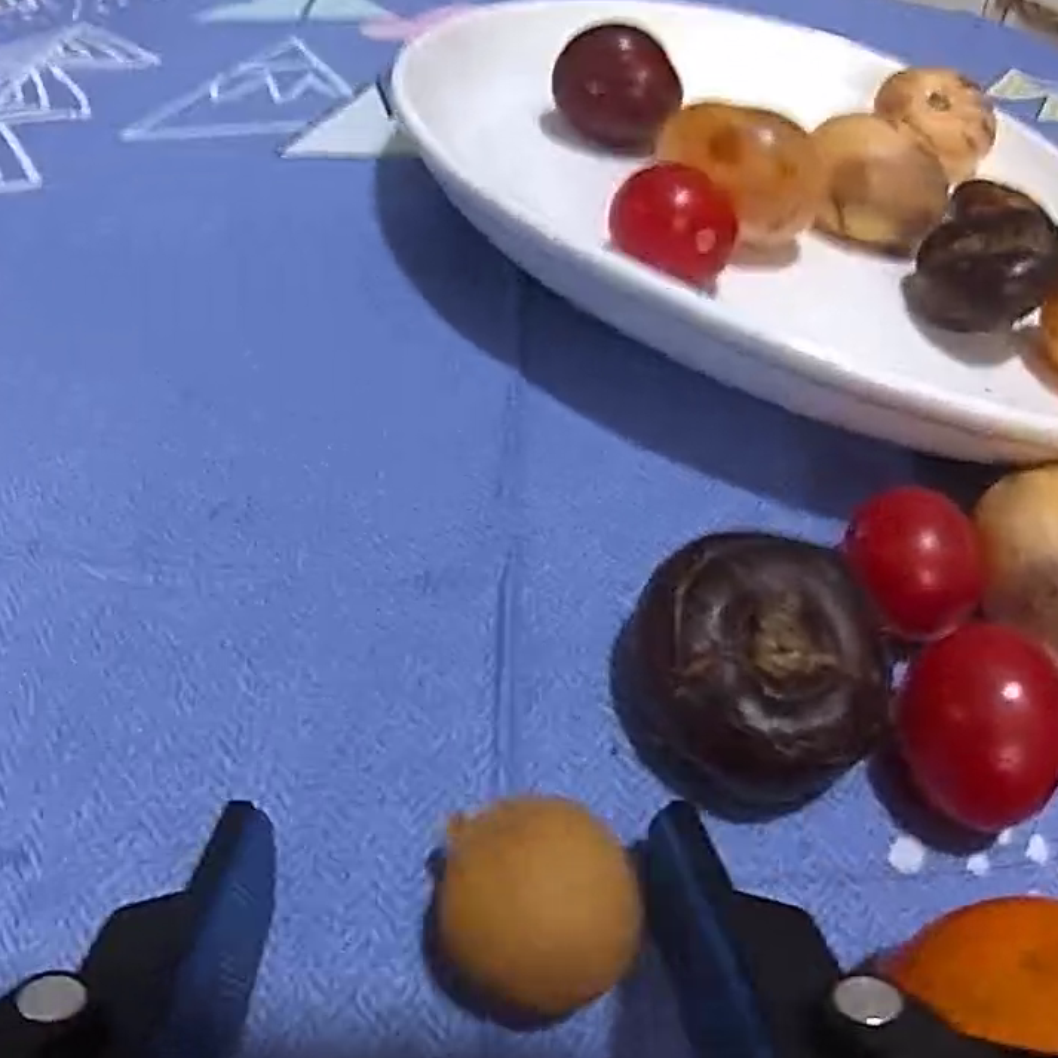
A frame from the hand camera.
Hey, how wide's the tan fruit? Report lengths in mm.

Approximately 26 mm

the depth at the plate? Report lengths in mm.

Approximately 243 mm

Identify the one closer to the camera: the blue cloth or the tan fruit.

The tan fruit

